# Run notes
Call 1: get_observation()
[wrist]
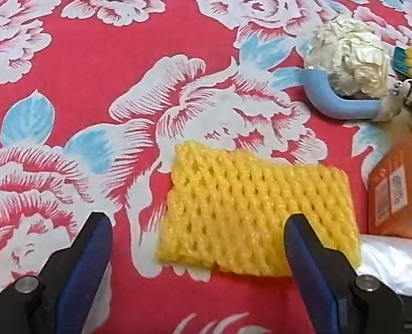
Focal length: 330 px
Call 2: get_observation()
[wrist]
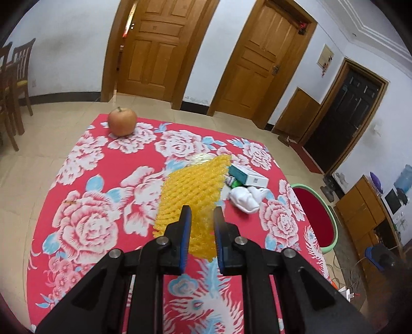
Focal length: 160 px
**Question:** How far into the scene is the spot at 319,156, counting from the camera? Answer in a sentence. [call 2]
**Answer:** Judging by eye, the spot at 319,156 is 2.258 m from the camera.

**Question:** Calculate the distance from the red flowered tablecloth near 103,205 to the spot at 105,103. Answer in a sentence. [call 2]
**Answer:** The estimated distance from the spot at 105,103 to the red flowered tablecloth near 103,205 is 1.768 m.

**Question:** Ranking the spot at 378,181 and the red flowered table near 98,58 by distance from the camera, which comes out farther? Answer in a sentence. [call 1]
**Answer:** Between the red flowered table near 98,58 and the spot at 378,181, the one that lies farther from the camera is the red flowered table near 98,58.

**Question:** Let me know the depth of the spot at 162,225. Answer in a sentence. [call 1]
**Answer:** Judging by eye, the spot at 162,225 is 0.142 m from the camera.

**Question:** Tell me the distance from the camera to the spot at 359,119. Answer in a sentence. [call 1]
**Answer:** From the lens, the spot at 359,119 is about 0.198 m away.

